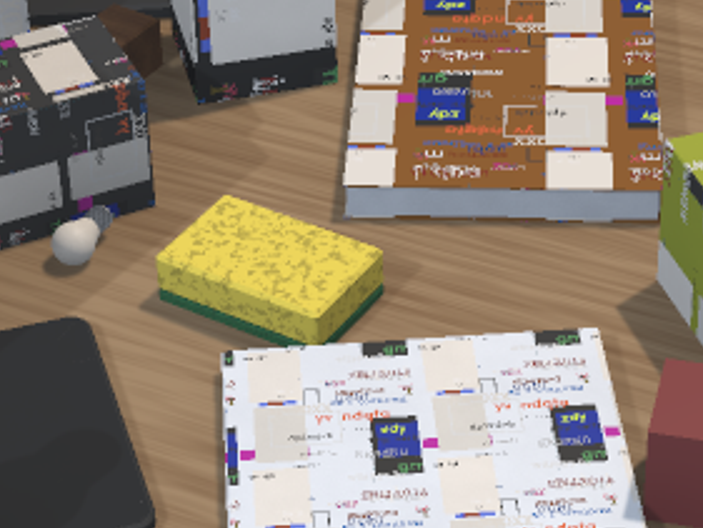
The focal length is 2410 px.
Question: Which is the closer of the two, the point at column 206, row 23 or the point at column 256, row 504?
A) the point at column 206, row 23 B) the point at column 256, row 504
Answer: B)

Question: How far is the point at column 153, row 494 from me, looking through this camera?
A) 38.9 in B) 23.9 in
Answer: A)

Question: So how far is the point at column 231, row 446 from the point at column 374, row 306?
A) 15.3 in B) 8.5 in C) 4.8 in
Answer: C)

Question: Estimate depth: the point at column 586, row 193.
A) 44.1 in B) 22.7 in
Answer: A)

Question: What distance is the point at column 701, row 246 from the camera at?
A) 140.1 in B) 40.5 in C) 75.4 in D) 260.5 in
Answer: B)

